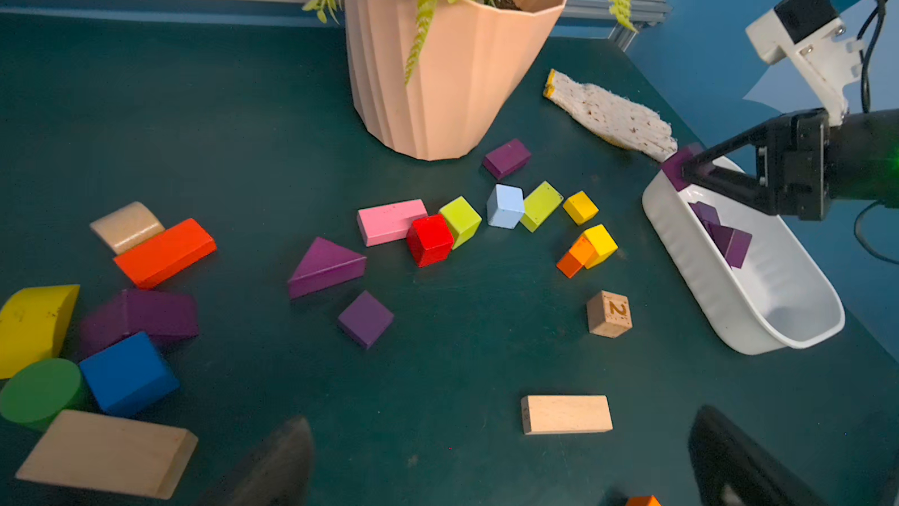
How much more must the gripper move forward for its fingers to be level with the purple cube seen at <508, 157>, in centimetres? No need to be exact. Roughly 35 centimetres.
I need to line up with the flowerpot. How far sideways, in centimetres? No need to be exact. For the flowerpot: 6 centimetres to the left.
Compute the lateral displacement of the purple cube seen at <508, 157> from the center of the fingertips. Report lengths in centimetres. No need to be exact. Roughly 1 centimetre to the right.
